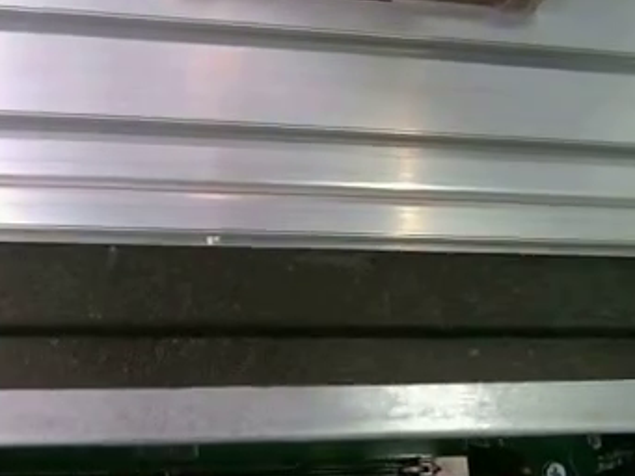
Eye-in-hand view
<question>How far from the camera would you say the spot at (116,199) is?
[A] 54.1 centimetres [B] 25.0 centimetres [C] 116.9 centimetres</question>
<answer>B</answer>
<question>In this picture, how far from the camera is the spot at (142,209)?
[A] 17.0 centimetres [B] 25.1 centimetres [C] 37.1 centimetres</question>
<answer>B</answer>
<question>How much farther from the camera is the spot at (196,66) than the spot at (99,456)?
[A] 13.3 centimetres [B] 24.9 centimetres [C] 7.1 centimetres</question>
<answer>C</answer>
